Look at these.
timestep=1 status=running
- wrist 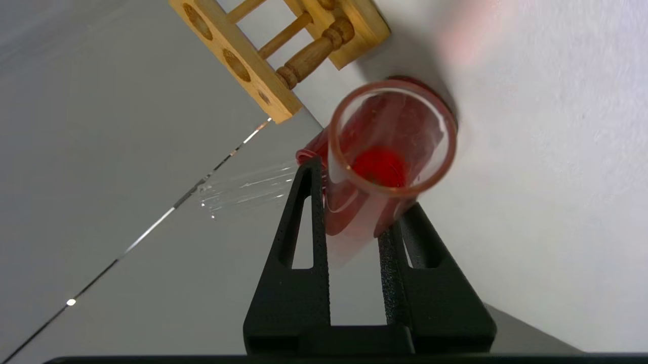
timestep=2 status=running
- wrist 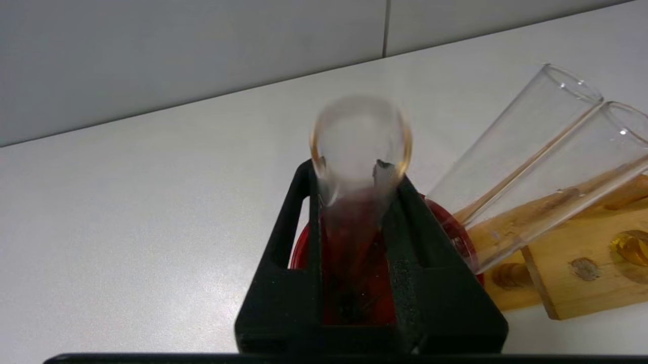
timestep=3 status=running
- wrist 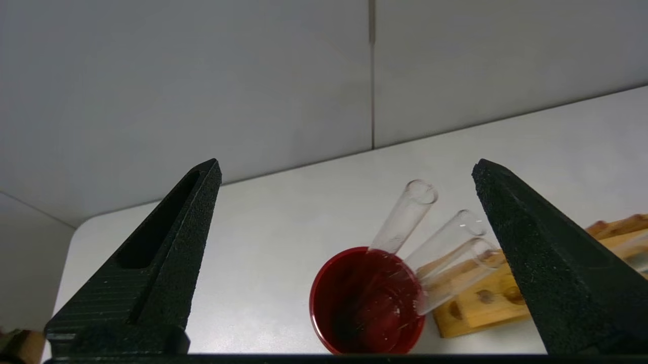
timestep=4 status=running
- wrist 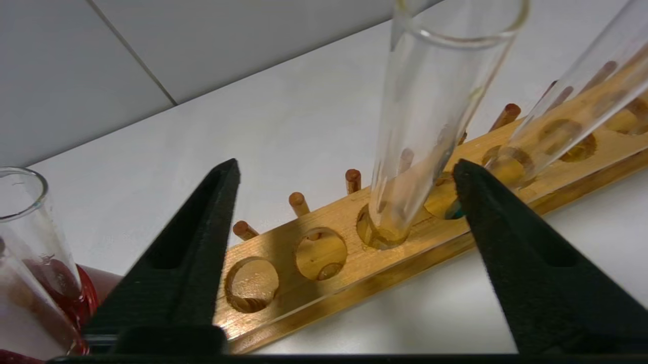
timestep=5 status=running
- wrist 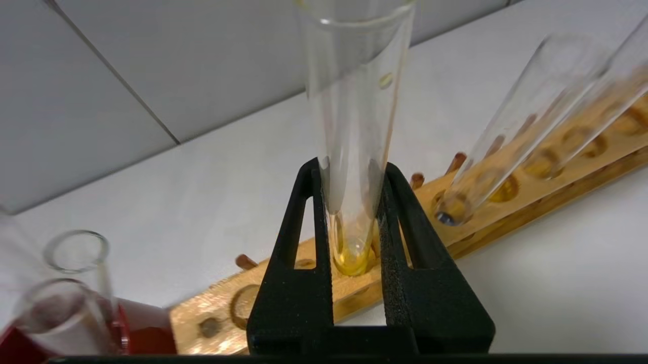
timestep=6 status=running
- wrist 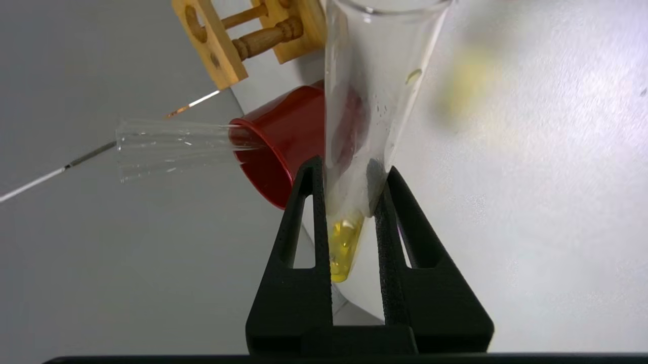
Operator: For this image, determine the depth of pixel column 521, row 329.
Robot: 11.0 in
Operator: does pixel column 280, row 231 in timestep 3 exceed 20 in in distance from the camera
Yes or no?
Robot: No
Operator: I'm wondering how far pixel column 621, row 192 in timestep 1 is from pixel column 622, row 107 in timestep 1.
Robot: 2.3 in
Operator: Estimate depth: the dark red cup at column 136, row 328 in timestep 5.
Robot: 6.8 in
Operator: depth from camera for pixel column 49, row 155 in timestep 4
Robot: 11.5 in
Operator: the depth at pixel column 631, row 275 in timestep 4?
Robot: 7.7 in
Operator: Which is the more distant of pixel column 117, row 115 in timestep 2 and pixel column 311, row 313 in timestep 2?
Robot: Pixel column 117, row 115 in timestep 2
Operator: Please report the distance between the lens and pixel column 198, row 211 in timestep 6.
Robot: 16.4 in
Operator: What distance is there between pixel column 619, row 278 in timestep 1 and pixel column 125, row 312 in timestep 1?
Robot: 17.9 in
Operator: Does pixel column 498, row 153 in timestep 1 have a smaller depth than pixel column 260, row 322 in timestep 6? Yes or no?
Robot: No
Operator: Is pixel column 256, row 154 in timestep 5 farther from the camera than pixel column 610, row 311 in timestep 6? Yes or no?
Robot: Yes
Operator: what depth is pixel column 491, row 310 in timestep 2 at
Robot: 2.7 in
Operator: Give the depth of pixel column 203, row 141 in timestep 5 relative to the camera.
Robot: 13.1 in
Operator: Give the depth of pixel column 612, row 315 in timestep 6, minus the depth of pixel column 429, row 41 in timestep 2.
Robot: -3.2 in
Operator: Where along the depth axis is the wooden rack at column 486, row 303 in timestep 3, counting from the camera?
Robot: 8.7 in
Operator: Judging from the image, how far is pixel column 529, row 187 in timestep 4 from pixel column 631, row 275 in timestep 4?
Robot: 4.8 in
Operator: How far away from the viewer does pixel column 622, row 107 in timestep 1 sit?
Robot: 5.5 in
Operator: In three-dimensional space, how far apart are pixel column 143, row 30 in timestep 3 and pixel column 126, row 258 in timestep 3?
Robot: 8.7 in
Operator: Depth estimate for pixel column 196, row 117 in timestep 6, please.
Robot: 15.8 in
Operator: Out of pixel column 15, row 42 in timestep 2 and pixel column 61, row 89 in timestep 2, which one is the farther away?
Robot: Pixel column 61, row 89 in timestep 2
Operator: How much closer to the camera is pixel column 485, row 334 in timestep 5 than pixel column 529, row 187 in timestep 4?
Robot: 3.0 in
